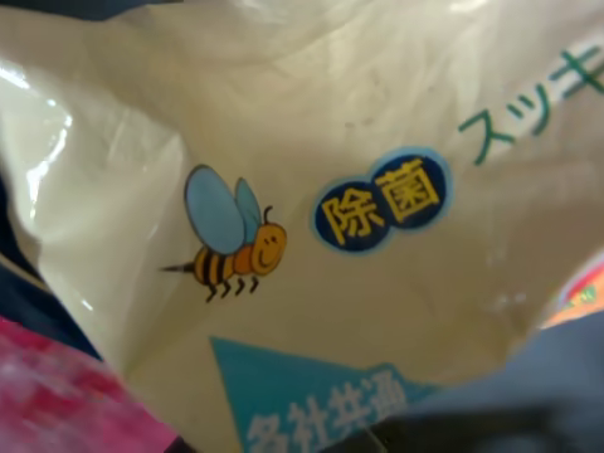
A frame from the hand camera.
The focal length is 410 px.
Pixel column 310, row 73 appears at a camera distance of 127mm.
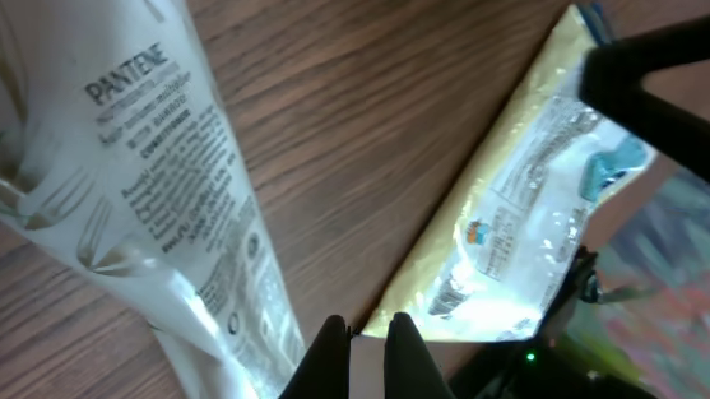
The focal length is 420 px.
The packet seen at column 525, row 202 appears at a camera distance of 256mm.
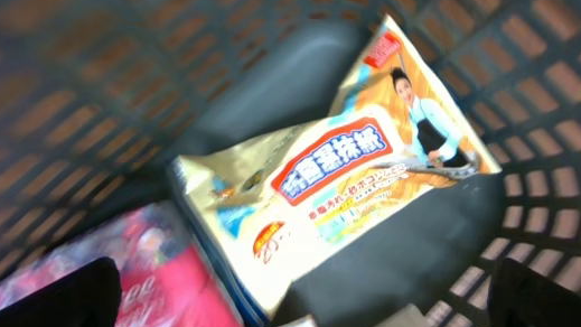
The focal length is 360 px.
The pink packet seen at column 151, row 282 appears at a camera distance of 231mm.
